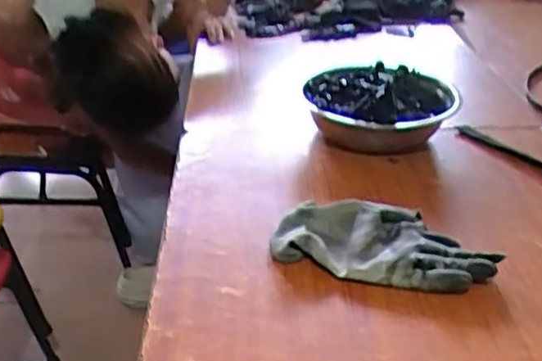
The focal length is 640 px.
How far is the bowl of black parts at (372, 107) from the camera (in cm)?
84.4
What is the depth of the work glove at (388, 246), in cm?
62.1
